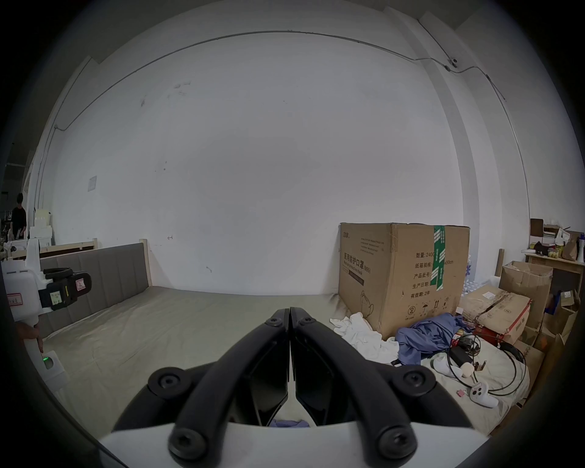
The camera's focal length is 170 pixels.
the point at (209, 299) depth from viewpoint - 40in.
depth of the point at (405, 232) - 21in.
depth of the point at (245, 98) - 42in.
the point at (227, 92) distance from viewpoint - 42in.
the point at (352, 113) distance from lens - 44in.
real distance the point at (227, 92) to the point at (245, 98) - 8in.
depth reading for the point at (214, 157) - 43in.
